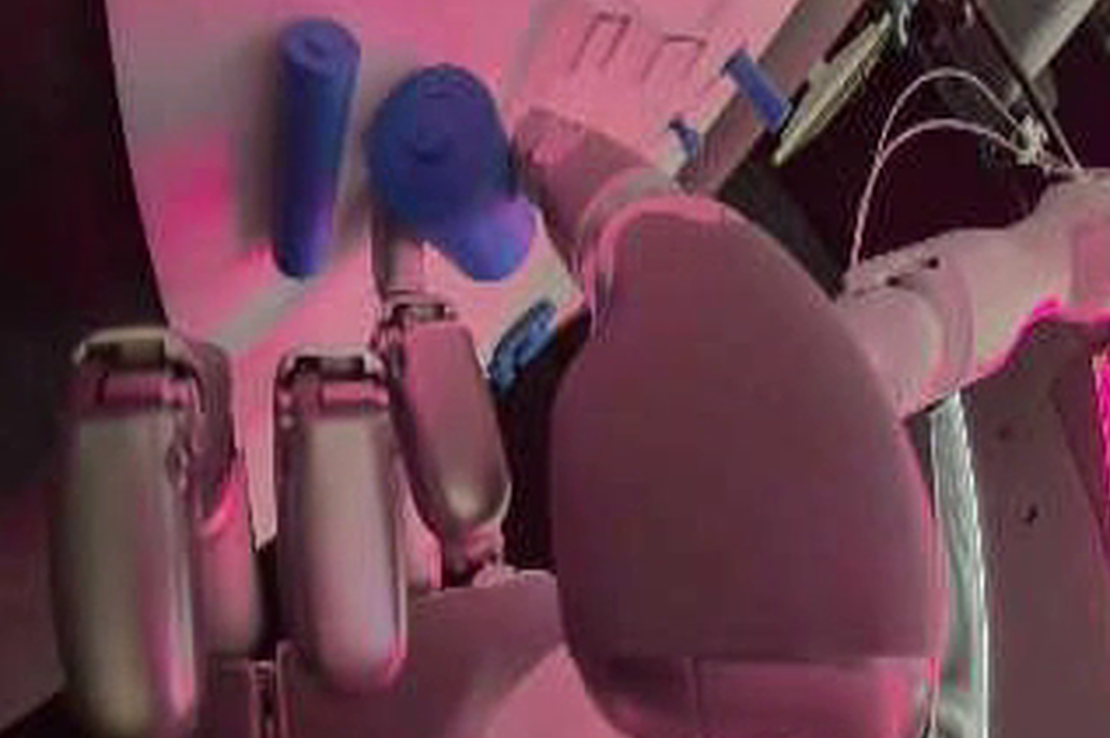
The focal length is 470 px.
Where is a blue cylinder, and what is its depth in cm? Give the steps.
Pixel: (313, 145)
Endpoints: (309, 278), (318, 20)
Size in pixels = √((318 - 309)² + (278 - 20)²) = 258 px
True size ≈ 4.9 cm
Distance from the camera = focal length × true size / size in pixels = 470 × 4.9 / 258 = 8.9 cm
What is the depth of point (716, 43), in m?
0.225
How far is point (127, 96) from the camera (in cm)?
6.1
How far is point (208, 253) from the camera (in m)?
0.099
